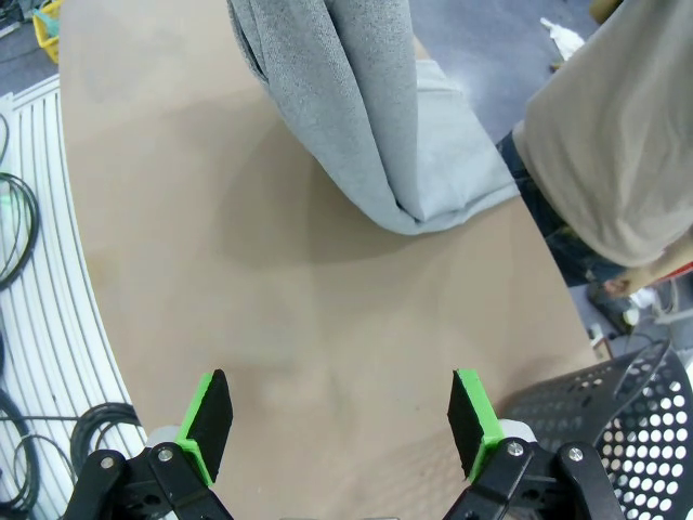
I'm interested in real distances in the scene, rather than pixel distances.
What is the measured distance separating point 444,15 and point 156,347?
7.616 ft

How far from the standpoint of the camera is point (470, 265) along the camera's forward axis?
50.8cm

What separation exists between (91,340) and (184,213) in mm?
264

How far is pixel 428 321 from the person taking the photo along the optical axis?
0.474 metres

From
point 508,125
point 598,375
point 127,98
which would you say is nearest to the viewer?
point 598,375

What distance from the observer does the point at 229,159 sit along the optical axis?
1.531 ft

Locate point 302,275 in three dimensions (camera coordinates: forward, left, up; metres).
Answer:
(0.452, 0.051, -0.003)

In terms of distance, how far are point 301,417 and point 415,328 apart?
0.170 m

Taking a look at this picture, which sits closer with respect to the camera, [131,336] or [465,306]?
[131,336]

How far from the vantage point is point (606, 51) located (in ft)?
1.249

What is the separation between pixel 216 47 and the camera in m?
0.508

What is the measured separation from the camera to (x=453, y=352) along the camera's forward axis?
1.544 feet

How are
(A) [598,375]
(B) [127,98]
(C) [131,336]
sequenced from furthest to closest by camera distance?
(B) [127,98]
(C) [131,336]
(A) [598,375]

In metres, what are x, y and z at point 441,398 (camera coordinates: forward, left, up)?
(0.453, -0.115, -0.152)

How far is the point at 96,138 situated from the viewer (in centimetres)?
43.1

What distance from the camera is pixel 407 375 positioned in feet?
1.479

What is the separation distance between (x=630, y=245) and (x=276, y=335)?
551mm

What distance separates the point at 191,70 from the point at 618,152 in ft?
2.009

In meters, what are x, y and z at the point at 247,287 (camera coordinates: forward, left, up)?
(0.434, 0.112, -0.016)

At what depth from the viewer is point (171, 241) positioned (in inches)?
16.74

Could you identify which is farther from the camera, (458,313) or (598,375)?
(458,313)

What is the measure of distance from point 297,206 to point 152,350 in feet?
0.787

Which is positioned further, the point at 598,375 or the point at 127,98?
the point at 127,98
